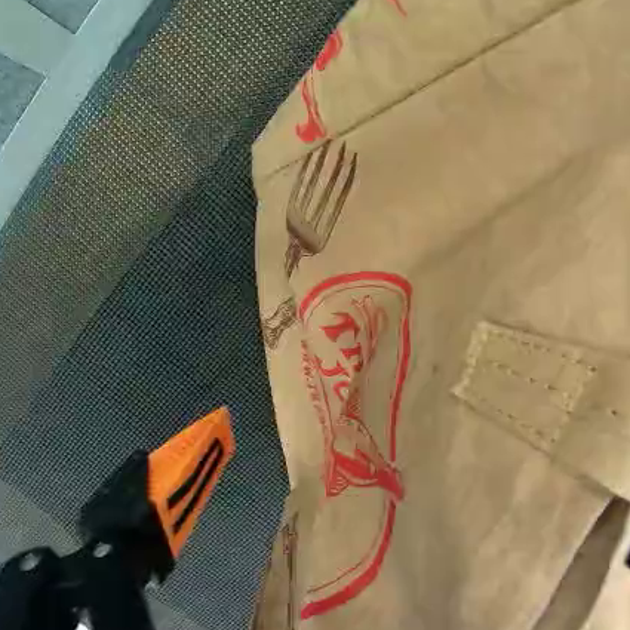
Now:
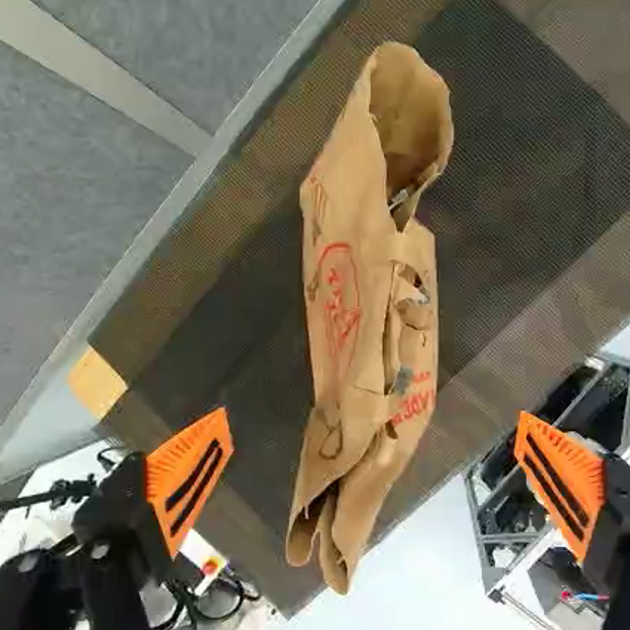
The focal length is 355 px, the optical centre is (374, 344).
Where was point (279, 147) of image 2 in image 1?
[204, 57]
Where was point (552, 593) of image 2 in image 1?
out of view
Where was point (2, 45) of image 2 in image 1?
out of view
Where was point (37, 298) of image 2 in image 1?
out of view
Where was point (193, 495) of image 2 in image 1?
on the gripper
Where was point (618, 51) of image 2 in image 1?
out of view
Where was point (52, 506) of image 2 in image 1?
out of view
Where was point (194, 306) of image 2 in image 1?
[74, 340]
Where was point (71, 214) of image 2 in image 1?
out of view
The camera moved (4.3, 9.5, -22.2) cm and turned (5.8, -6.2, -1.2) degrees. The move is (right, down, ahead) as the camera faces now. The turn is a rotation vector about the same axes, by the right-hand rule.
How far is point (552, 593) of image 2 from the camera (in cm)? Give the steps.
Same point in image 1: out of view, so can't triangulate
Depth by eye ≈ 74.9 cm
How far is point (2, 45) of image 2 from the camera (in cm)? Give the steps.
Same point in image 1: out of view, so can't triangulate
Depth by eye ≈ 29.4 cm
